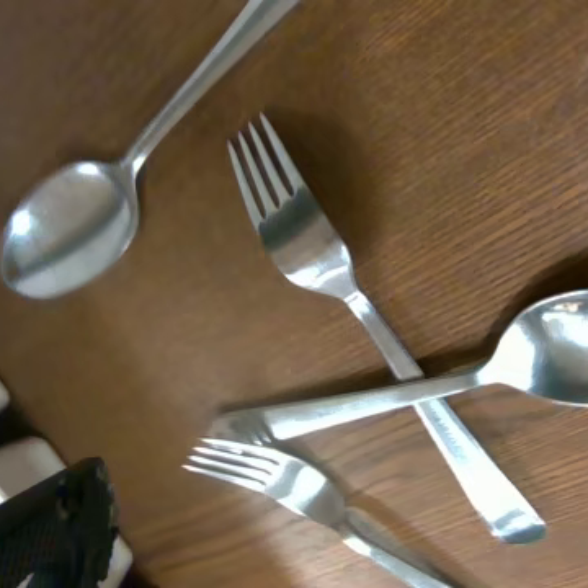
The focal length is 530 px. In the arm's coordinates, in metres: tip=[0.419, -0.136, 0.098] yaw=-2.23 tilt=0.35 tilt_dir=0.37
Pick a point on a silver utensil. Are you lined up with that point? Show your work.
Silver utensil: at (306, 247)
Where the gripper would land: (452, 321)
Offset right in the picture ~ -0.047 m
Offset up in the picture ~ 0.028 m
Picture right, in the arm's axes = (cos(yaw), sin(yaw)) = (cos(-2.23), sin(-2.23)) = (-0.612, -0.790)
Picture up, in the arm's axes = (-sin(yaw), cos(yaw)) = (0.790, -0.612)
Move = offset right * picture right + offset up * picture up = -0.047 * (-0.612, -0.790) + 0.028 * (0.790, -0.612) = (0.051, 0.020) m
Target = tip + move = (0.419, -0.136) + (0.051, 0.020) = (0.470, -0.116) m
Length of the move = sqrt(0.051**2 + 0.020**2) = 0.055 m
Lined up (within 0.02 m)? 0.055 >= 0.02, so no
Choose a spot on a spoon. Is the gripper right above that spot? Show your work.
Spoon: at (69, 231)
Where the gripper would land: (452, 321)
Offset right in the picture ~ -0.147 m
Offset up in the picture ~ 0.029 m
Picture right, in the arm's axes = (cos(yaw), sin(yaw)) = (cos(-2.23), sin(-2.23)) = (-0.612, -0.790)
Picture up, in the arm's axes = (-sin(yaw), cos(yaw)) = (0.790, -0.612)
Move = offset right * picture right + offset up * picture up = -0.147 * (-0.612, -0.790) + 0.029 * (0.790, -0.612) = (0.113, 0.098) m
Target = tip + move = (0.419, -0.136) + (0.113, 0.098) = (0.532, -0.038) m
Length of the move = sqrt(0.113**2 + 0.098**2) = 0.150 m
Lined up (within 0.02 m)? 0.150 >= 0.02, so no
